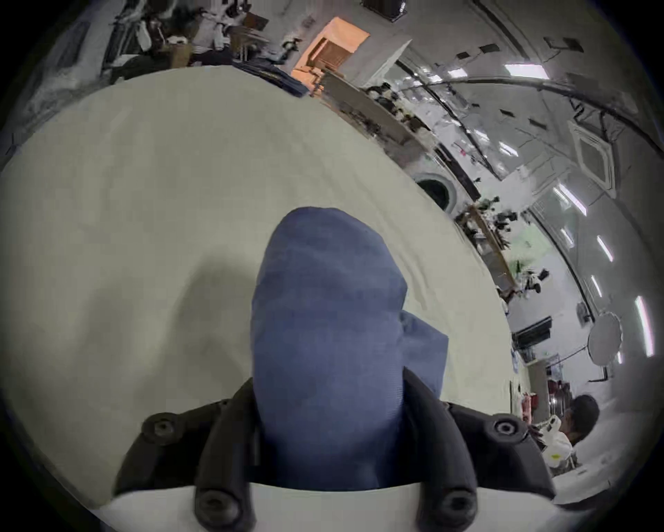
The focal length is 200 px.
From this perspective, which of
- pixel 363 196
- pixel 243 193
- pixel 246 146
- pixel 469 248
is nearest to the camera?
pixel 243 193

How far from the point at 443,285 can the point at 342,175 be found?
12.47 inches

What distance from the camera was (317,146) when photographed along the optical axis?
0.349m

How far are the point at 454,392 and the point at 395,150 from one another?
5.394ft

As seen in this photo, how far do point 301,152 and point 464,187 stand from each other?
4.702 feet

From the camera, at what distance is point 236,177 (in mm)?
193

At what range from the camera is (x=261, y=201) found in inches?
7.86

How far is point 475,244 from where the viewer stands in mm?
3771

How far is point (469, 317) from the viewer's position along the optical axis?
16.88 inches

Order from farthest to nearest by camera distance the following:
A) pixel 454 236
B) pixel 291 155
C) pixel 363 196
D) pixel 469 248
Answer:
1. pixel 469 248
2. pixel 454 236
3. pixel 363 196
4. pixel 291 155

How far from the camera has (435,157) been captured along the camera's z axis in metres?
1.088

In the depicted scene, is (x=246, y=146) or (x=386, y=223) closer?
(x=246, y=146)

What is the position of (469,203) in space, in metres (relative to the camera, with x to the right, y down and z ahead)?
(1.086, -0.499, 1.273)

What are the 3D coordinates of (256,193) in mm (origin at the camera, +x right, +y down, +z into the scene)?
(-85, -82, 200)

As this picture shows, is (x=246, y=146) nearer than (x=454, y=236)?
Yes

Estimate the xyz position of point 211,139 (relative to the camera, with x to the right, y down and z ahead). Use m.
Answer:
(-0.159, -0.168, 0.192)

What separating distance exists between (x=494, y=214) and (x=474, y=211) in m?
3.991

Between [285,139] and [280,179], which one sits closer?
[280,179]

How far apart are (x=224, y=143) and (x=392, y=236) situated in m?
0.302

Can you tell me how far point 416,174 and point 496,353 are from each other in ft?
3.977

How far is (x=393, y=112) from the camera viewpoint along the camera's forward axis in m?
1.949

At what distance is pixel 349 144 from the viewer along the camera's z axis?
50.2 cm

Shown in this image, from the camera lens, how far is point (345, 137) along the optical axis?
53.2cm
